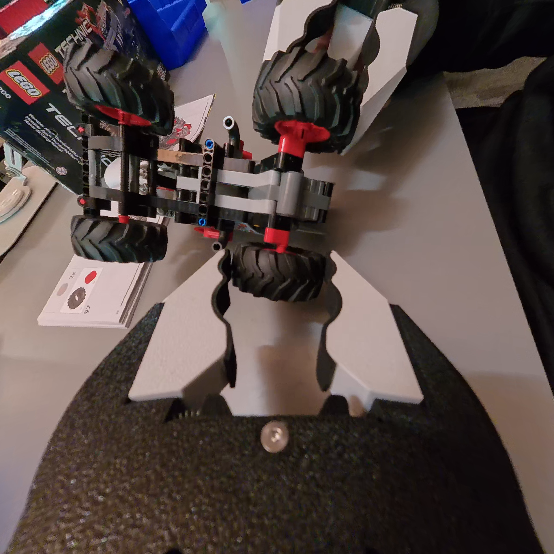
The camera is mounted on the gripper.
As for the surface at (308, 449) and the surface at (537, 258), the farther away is the surface at (537, 258).
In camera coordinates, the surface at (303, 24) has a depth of 139 millimetres.
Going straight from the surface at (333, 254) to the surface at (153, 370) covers 98 millimetres.
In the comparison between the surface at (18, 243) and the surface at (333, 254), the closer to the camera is the surface at (333, 254).
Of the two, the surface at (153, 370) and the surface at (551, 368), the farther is the surface at (551, 368).
